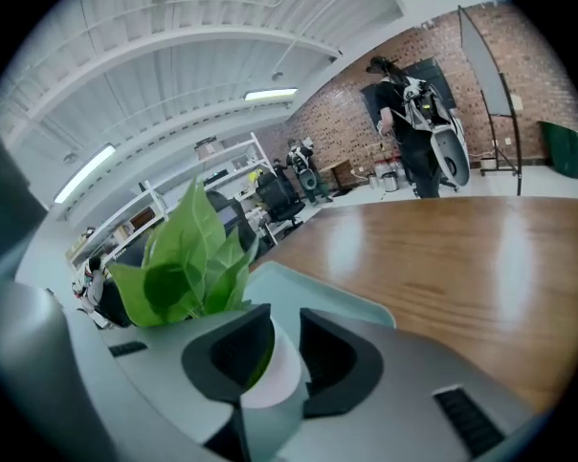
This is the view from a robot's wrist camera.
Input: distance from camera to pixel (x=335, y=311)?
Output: ~19.3 cm
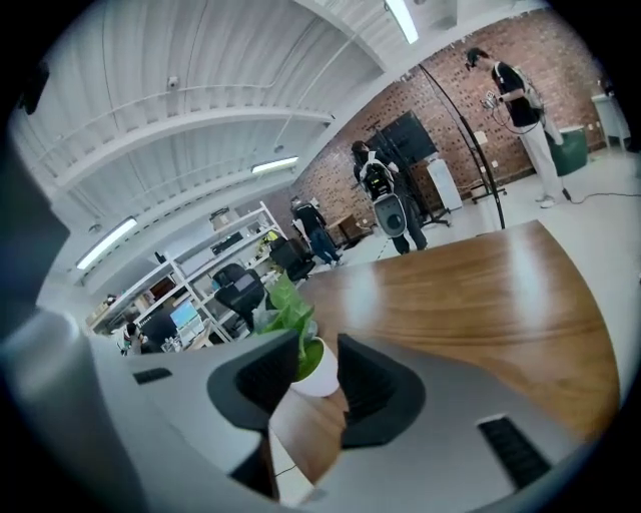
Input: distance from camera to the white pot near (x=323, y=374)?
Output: ~21.0 cm
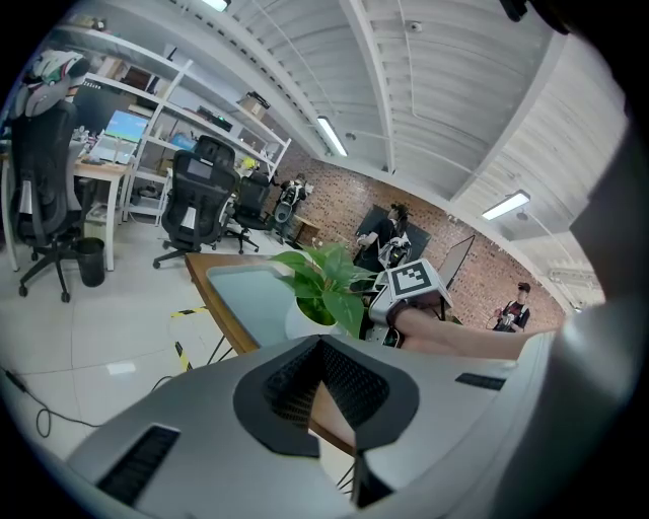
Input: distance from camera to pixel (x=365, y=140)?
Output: ~278.2 cm
